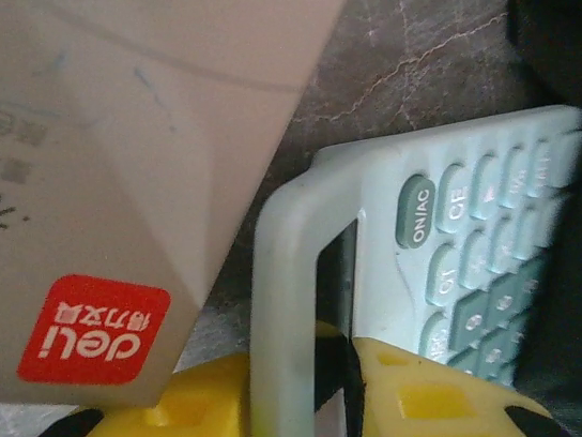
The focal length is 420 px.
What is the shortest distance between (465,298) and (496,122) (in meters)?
0.050

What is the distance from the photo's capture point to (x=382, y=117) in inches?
4.37

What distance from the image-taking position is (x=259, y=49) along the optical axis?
2.04 inches

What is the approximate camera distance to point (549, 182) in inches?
5.11

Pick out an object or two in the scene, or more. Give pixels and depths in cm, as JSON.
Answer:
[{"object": "teal calculator", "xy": [462, 257], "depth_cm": 11.3}]

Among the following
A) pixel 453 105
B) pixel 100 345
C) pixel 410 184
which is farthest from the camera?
pixel 453 105

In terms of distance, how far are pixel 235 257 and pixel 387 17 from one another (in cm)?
7.0

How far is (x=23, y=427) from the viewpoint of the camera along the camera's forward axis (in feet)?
0.305

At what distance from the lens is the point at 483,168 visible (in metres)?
0.105

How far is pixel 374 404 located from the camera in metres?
0.066

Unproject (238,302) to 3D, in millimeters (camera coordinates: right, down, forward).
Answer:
(-14, 21, 109)

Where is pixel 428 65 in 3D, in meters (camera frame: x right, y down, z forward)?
(0.037, -0.042, 0.112)

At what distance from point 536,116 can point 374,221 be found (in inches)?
2.72

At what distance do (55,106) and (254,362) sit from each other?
0.047 meters

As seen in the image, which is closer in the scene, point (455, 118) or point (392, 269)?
point (392, 269)

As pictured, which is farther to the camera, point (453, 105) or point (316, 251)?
point (453, 105)

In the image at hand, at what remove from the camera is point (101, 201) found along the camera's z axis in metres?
0.050

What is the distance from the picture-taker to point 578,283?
0.133m
